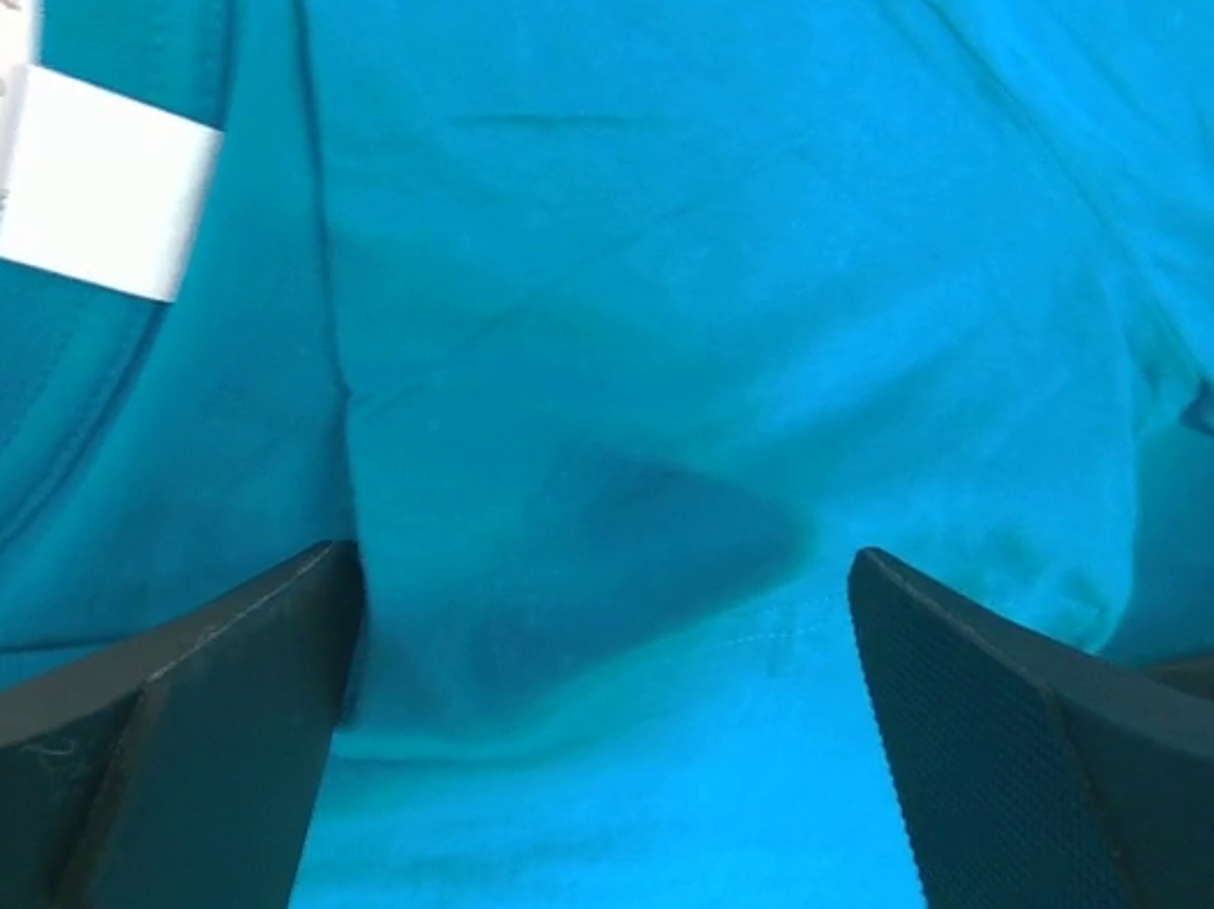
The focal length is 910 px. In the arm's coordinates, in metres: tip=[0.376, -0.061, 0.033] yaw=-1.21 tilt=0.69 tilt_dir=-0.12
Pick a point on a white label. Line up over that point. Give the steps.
White label: pixel (109, 171)
Spot straight below the gripper: (571, 535)
Offset right in the image ≈ -0.067 m
Offset up in the image ≈ 0.061 m
Image right, in the arm's axes = (cos(yaw), sin(yaw)) = (cos(-1.21), sin(-1.21)) = (0.353, -0.936)
Image up, in the arm's axes = (-sin(yaw), cos(yaw)) = (0.936, 0.353)
Move = offset right × image right + offset up × image up = -0.067 × (0.353, -0.936) + 0.061 × (0.936, 0.353) = (0.033, 0.084) m
Target = tip + move = (0.376, -0.061) + (0.033, 0.084) = (0.409, 0.023) m
Distance to move = √(0.033² + 0.084²) = 0.090 m
Lined up before moving (within 0.02 m)? 0.090 ≥ 0.02, so no
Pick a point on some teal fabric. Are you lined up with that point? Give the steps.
Teal fabric: pixel (668, 252)
Spot straight below the gripper: (571, 535)
Offset right in the image ≈ 0.018 m
Offset up in the image ≈ 0.049 m
Image right, in the arm's axes = (cos(yaw), sin(yaw)) = (cos(-1.21), sin(-1.21)) = (0.353, -0.936)
Image up, in the arm's axes = (-sin(yaw), cos(yaw)) = (0.936, 0.353)
Move = offset right × image right + offset up × image up = 0.018 × (0.353, -0.936) + 0.049 × (0.936, 0.353) = (0.052, 0.000) m
Target = tip + move = (0.376, -0.061) + (0.052, 0.000) = (0.428, -0.061) m
Distance to move = √(0.052² + 0.000²) = 0.052 m
Lined up (within 0.02 m)? 0.052 ≥ 0.02, so no
